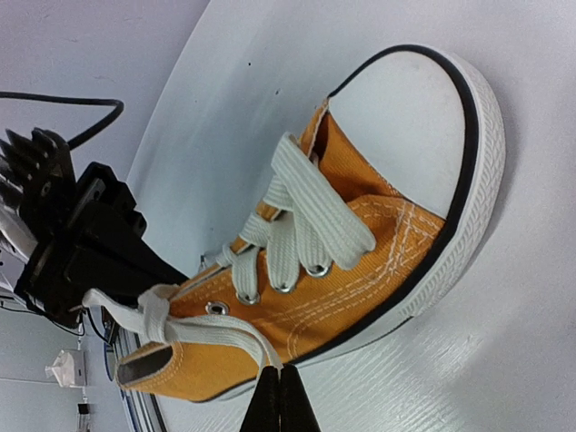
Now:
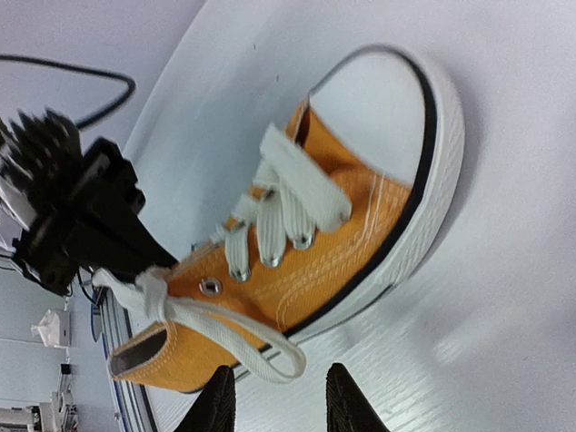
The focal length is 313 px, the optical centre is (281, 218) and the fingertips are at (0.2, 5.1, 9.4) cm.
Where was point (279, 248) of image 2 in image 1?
[291, 275]
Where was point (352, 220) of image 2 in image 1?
[374, 252]
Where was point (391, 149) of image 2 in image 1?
[423, 172]
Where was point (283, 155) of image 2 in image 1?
[296, 175]
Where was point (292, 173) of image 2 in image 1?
[307, 198]
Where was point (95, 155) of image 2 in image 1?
[90, 180]
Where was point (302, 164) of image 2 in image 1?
[317, 188]
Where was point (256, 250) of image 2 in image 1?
[266, 275]
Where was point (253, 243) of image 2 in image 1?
[262, 267]
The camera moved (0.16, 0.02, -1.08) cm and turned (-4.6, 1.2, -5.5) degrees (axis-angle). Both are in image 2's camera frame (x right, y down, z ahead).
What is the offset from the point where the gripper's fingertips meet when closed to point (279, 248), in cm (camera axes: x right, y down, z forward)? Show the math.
Match in image 1: (291, 275)
Lens distortion: small
With the camera's turn undone = (291, 275) rotated by (4.6, -1.2, 5.5) degrees = (280, 250)
Disparity in y = 250 - 248 = 2 px, too small to triangulate
Depth ≈ 12.0 cm
Right of the camera = (x - centre x) · depth / focal length = (279 - 281) · 12.0 / 313 = -0.1 cm
Down from the camera = (y - centre y) · depth / focal length = (248 - 218) · 12.0 / 313 = 1.2 cm
Offset = (right, down, depth) - fingertips = (-0.1, 1.2, 12.0) - (0.2, 5.1, 9.4) = (-0.3, -3.9, 2.6) cm
Between the fingers? no
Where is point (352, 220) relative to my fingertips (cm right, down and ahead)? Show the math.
Match in image 1: (374, 252)
Lens distortion: too large to triangulate
Depth ≈ 10.8 cm
Right of the camera = (x - centre x) · depth / focal length = (352 - 281) · 10.8 / 313 = 2.4 cm
Down from the camera = (y - centre y) · depth / focal length = (220 - 218) · 10.8 / 313 = 0.1 cm
Offset = (right, down, depth) - fingertips = (2.4, 0.1, 10.8) - (0.2, 5.1, 9.4) = (2.2, -5.0, 1.4) cm
Between the fingers? no
